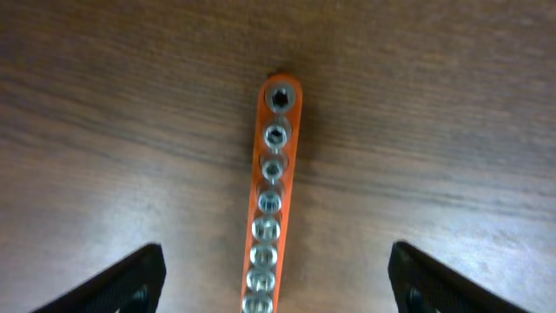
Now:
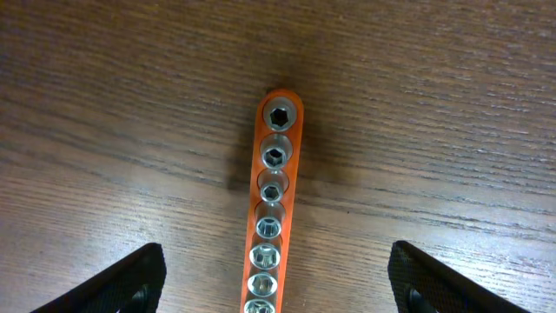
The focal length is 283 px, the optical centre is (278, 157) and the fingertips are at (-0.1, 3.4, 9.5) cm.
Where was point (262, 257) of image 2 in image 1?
[263, 231]
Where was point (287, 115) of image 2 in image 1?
[287, 97]
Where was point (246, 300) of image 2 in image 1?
[248, 271]
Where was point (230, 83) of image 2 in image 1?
[233, 68]
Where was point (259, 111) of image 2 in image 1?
[261, 94]
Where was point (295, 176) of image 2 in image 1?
[295, 155]
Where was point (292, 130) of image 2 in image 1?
[292, 112]
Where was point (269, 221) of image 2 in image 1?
[270, 197]
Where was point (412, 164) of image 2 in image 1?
[404, 146]
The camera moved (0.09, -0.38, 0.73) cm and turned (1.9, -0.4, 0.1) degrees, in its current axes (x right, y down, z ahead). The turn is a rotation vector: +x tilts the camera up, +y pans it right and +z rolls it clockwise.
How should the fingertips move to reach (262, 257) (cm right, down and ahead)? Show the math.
Match in image 1: (263, 231)
Lens distortion: small
Without the rotation = (263, 231) rotated by (-1.9, 0.4, -0.1) degrees = (265, 241)
Parallax in y = 241 - 257 = -16 px
Pixels from centre = 241 - 157 = 84 px
Depth = (focal length * move down - pixels from centre * move ahead) / parallax = (283 * (-0.38) - 84 * 0.73) / (-16) = (-107.54 - 61.32) / (-16) = -168.86 / (-16) = 10.6 cm
Right of the camera = (x - centre x) * depth / focal length = (262 - 278) * 10.6 / 283 = -0.6 cm
Down from the camera = (y - centre y) * depth / focal length = (257 - 157) * 10.6 / 283 = 3.7 cm
From the fingertips = (right, down, depth) - fingertips = (-0.6, 3.7, 10.6) - (-0.1, 3.4, 9.5) = (-0.5, 0.3, 1.1) cm
Between the fingers? maybe
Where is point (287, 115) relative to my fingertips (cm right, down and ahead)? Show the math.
Match in image 1: (287, 97)
Lens distortion: small
Without the rotation = (287, 97) rotated by (-1.9, 0.4, -0.1) degrees = (289, 107)
Parallax in y = 107 - 115 = -8 px, too small to triangulate
Estimated depth ~ 9.0 cm
Right of the camera = (x - centre x) * depth / focal length = (287 - 278) * 9.0 / 283 = 0.3 cm
Down from the camera = (y - centre y) * depth / focal length = (115 - 157) * 9.0 / 283 = -1.3 cm
From the fingertips = (right, down, depth) - fingertips = (0.3, -1.3, 9.0) - (-0.1, 3.4, 9.5) = (0.4, -4.7, -0.5) cm
Between the fingers? no
